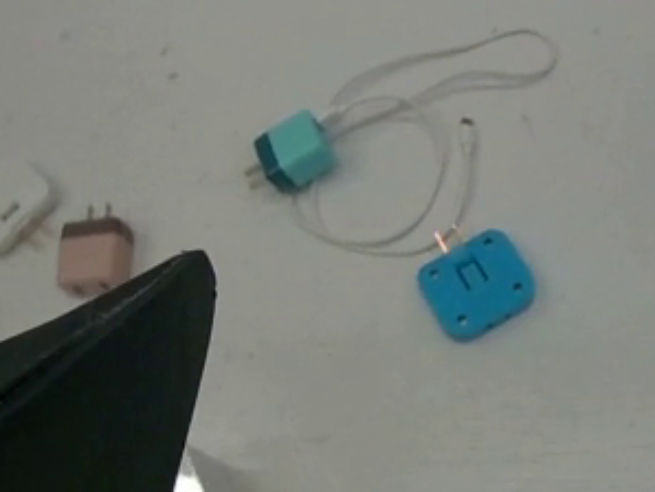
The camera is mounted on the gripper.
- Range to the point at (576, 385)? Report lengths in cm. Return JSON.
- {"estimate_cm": 51}
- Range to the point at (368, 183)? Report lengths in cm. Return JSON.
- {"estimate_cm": 60}
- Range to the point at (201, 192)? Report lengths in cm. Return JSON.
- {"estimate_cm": 63}
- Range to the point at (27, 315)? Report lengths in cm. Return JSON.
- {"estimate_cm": 62}
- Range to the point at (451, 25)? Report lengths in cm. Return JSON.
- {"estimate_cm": 64}
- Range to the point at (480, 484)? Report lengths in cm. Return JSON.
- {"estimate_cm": 50}
